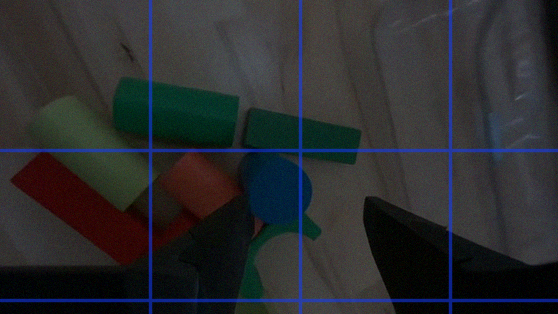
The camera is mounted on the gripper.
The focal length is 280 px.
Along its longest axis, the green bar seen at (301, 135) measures 3 inches.
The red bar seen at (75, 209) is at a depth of 6 inches.
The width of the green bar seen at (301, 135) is 1 inch.
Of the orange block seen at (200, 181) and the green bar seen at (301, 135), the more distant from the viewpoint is the green bar.
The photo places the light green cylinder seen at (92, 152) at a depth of 5 inches.
